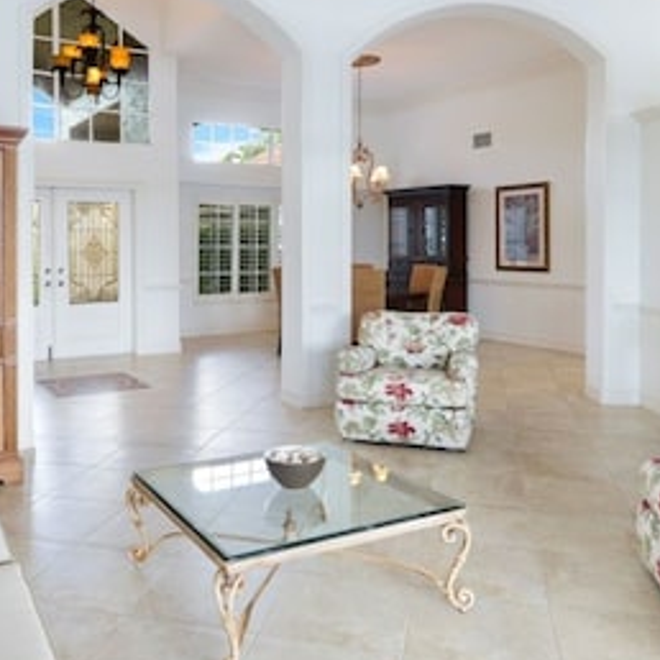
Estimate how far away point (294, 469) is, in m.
2.594
